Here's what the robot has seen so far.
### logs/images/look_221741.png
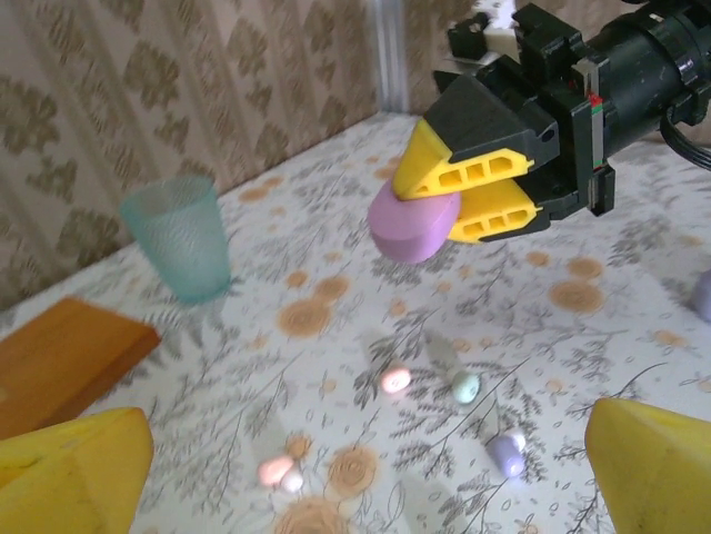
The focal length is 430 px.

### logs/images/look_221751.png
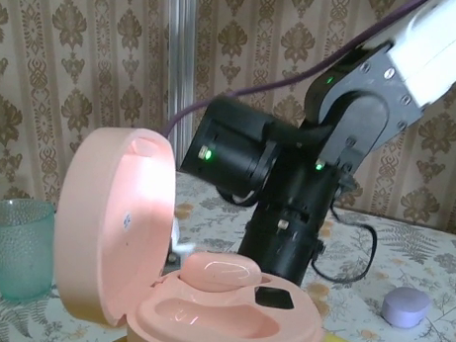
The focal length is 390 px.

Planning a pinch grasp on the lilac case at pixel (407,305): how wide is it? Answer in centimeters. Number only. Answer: 4.6
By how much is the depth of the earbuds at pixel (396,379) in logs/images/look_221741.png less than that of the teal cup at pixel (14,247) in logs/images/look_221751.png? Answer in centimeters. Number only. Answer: 9.9
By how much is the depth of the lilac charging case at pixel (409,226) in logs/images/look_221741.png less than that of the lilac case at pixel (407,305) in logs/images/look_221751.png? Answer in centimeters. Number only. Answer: 20.6
